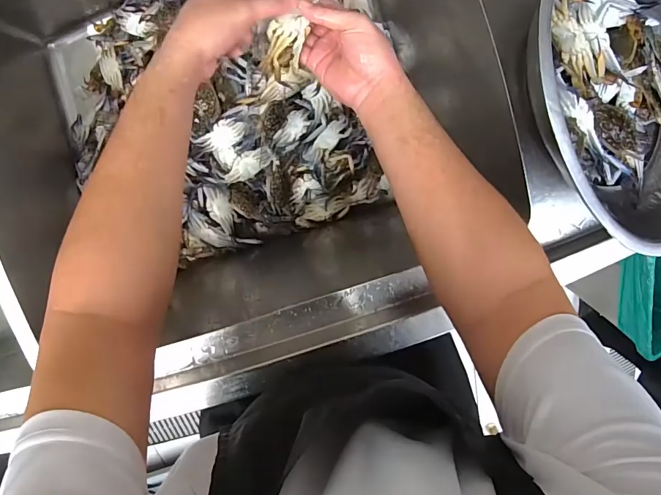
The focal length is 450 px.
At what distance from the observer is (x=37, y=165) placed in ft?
1.975

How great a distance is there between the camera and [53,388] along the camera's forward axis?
0.237 m

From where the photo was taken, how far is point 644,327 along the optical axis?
3.313ft

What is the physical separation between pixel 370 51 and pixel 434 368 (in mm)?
387

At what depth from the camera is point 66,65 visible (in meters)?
0.679

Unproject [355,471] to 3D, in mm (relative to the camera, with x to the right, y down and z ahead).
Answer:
(16, 126, 233)

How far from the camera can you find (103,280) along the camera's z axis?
27.8 centimetres

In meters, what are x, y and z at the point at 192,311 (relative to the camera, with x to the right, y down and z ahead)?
(-0.253, 0.118, 0.796)

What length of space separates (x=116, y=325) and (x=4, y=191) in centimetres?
42.5

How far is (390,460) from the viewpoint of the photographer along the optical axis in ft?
0.774

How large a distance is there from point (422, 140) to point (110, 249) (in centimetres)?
26.4

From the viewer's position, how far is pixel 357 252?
77.7 cm

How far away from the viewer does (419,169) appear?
36.9 cm

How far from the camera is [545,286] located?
0.314 m

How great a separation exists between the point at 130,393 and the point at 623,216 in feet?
1.816

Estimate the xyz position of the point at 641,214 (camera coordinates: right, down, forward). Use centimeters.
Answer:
(39.5, -4.8, 47.1)
